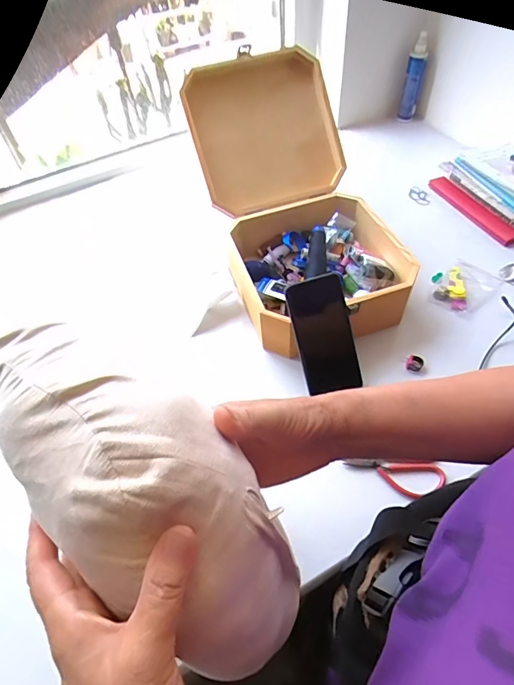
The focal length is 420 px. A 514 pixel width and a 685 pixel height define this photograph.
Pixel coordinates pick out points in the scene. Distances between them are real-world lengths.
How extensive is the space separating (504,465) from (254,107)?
643 millimetres

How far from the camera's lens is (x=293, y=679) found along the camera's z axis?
3.756ft

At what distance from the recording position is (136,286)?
2.641 feet

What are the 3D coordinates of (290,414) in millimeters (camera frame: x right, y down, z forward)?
(23, 50, 289)

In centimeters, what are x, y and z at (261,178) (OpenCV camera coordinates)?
(0.7, -29.0, 73.8)

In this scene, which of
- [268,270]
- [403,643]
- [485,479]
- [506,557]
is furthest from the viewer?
[268,270]

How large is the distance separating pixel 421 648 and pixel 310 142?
0.69 m

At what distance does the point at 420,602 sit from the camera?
26.9 cm

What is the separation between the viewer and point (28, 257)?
31.17 inches

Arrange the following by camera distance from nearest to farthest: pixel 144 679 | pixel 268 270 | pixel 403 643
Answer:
1. pixel 144 679
2. pixel 403 643
3. pixel 268 270

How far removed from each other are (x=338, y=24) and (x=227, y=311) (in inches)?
25.33

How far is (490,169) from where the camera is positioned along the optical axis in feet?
2.67

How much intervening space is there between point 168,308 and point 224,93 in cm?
38.7

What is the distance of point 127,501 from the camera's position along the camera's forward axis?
0.635 feet

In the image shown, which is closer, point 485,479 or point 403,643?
point 403,643

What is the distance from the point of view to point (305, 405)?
0.30 meters

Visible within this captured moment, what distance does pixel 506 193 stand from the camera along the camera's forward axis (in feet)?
2.49

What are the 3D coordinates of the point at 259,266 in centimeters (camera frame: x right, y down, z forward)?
(0.5, -12.3, 67.8)

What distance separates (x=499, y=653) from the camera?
0.20 m

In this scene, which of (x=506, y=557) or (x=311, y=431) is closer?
(x=506, y=557)

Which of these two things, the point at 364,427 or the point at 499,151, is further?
the point at 499,151

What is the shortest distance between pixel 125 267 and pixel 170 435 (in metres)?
0.64

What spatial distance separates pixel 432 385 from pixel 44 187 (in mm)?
903
